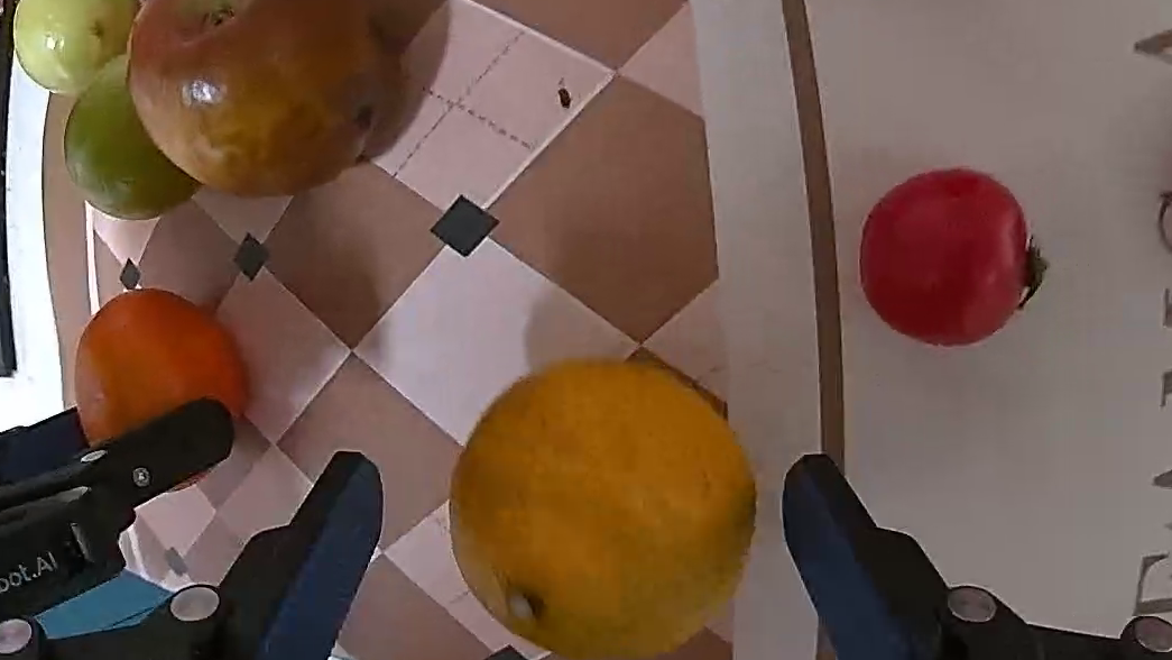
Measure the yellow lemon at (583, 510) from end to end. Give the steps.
Real size ≈ 5.4 cm
Edges: (451, 510), (755, 510)
Size in the image = 755 - 451 = 304 px
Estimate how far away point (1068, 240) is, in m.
0.11
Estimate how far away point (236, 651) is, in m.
0.07
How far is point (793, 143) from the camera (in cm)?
13.2
